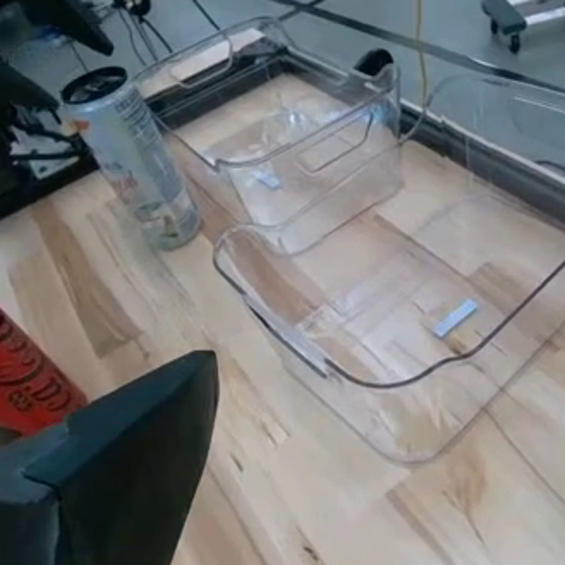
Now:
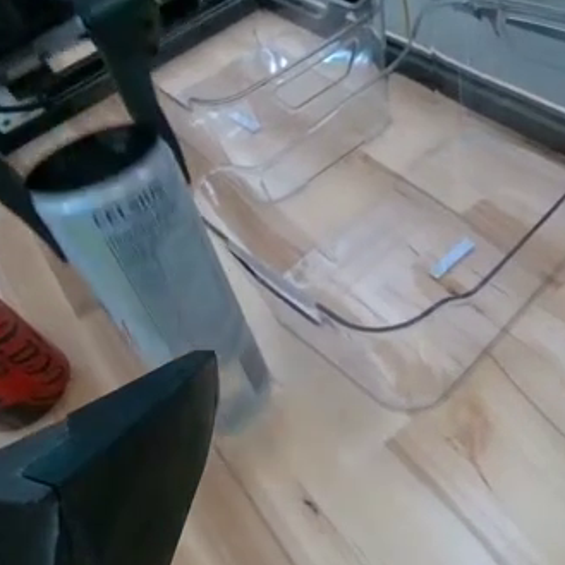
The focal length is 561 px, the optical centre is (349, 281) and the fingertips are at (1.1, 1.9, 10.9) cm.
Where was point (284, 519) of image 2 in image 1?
[283, 563]
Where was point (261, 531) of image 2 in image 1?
out of view
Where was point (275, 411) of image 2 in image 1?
[281, 459]
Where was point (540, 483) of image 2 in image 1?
[531, 539]
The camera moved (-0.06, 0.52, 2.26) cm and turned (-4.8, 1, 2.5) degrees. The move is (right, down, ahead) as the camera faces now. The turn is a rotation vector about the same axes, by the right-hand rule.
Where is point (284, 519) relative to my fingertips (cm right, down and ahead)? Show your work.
In image 1: (283, 563)
Lens distortion: small
With the camera's turn undone = (283, 563) rotated by (4.8, -1, -2.5) degrees = (287, 510)
Shift in y = 510 − 519 = -9 px, too small to triangulate
Depth ≈ 30.1 cm
Right of the camera = (x − centre x) × depth ÷ focal length = (284 − 349) × 30.1 ÷ 561 = -3.5 cm
Down from the camera = (y − centre y) × depth ÷ focal length = (519 − 281) × 30.1 ÷ 561 = 12.8 cm
From the fingertips = (right, down, depth) − fingertips = (-3.5, 12.8, 30.1) − (1.1, 1.9, 10.9) = (-4.6, 10.9, 19.2) cm
Is that point where the fingertips would close? no
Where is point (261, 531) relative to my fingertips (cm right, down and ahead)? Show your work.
In image 1: out of view, so can't triangulate
Depth ≈ 29.9 cm
Right of the camera = (x − centre x) × depth ÷ focal length = (261 − 349) × 29.9 ÷ 561 = -4.7 cm
Down from the camera = (y − centre y) × depth ÷ focal length = (531 − 281) × 29.9 ÷ 561 = 13.3 cm
From the fingertips = (right, down, depth) − fingertips = (-4.7, 13.3, 29.9) − (1.1, 1.9, 10.9) = (-5.8, 11.4, 19.0) cm
Is that point where the fingertips would close? no
